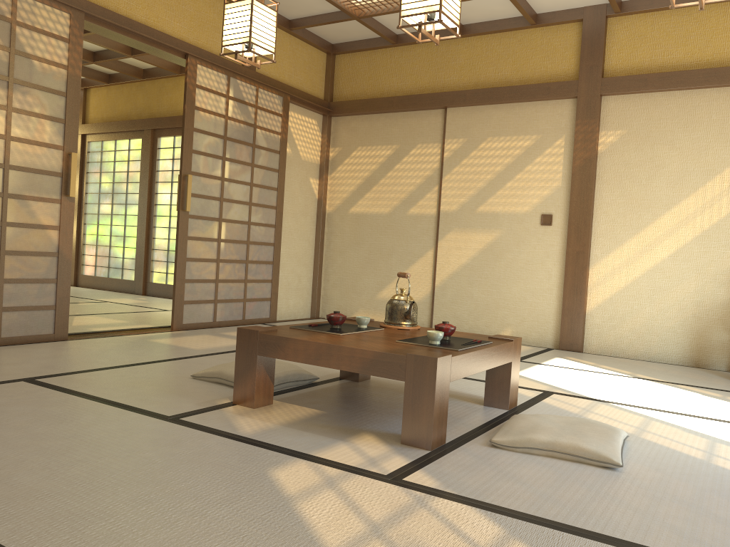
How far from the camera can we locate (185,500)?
1.75m

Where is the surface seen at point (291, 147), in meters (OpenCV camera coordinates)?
(-0.75, -1.30, 6.51)

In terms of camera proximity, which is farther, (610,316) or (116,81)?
(116,81)

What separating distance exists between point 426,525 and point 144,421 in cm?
132

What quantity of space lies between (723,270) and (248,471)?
4395 mm

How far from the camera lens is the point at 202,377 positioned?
333 centimetres

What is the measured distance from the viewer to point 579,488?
205cm

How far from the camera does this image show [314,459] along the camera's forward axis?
2169mm

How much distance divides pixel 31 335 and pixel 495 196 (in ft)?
13.2

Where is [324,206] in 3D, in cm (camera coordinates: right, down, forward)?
(-44, -74, 695)

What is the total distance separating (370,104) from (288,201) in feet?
4.37

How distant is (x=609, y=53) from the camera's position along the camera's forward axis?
5433mm

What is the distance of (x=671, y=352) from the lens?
5155 millimetres

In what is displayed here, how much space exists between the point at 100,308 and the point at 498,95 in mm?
4476

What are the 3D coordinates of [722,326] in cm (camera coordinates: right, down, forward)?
(281, 42, 497)

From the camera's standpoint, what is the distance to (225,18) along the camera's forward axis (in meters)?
3.62

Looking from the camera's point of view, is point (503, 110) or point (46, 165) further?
point (503, 110)

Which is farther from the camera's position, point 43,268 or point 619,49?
point 619,49

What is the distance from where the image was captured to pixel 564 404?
3.30 metres

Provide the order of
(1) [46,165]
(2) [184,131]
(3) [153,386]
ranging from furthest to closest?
(2) [184,131] > (1) [46,165] > (3) [153,386]

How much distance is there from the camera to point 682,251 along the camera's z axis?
512 centimetres

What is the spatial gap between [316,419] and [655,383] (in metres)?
2.55

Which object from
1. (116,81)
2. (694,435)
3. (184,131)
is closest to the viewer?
(694,435)
